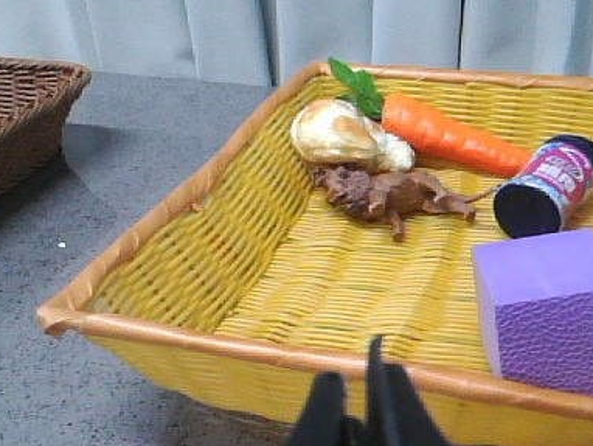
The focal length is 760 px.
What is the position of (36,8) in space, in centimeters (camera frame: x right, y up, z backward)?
(-28.1, 23.3, -85.7)

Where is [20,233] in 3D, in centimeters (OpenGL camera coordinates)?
(-19.3, -0.8, -55.4)

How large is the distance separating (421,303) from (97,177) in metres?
0.310

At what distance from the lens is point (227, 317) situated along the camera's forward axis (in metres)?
0.433

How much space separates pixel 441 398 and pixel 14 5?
744mm

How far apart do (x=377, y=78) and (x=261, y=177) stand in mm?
161

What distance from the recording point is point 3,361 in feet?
1.424

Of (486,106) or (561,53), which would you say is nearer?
(486,106)

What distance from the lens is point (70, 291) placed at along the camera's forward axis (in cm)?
35.0

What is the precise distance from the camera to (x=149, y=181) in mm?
619

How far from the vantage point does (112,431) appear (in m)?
0.382

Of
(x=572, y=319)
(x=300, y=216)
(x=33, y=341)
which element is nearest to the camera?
(x=572, y=319)

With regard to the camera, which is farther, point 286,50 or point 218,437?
point 286,50

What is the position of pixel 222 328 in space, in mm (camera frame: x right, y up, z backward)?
(-40, -58, -424)

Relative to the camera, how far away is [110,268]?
374 mm

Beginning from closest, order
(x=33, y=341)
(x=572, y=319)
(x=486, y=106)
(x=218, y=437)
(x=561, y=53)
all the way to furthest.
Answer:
(x=572, y=319) < (x=218, y=437) < (x=33, y=341) < (x=486, y=106) < (x=561, y=53)

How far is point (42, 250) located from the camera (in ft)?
1.746

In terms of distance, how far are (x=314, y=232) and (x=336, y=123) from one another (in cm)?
7.5

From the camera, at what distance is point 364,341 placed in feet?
1.353

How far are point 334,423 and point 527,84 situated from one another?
0.543 metres

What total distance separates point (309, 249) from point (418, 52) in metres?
0.318

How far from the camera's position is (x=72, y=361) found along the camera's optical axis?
430 mm

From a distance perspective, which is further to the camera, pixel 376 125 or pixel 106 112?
pixel 106 112
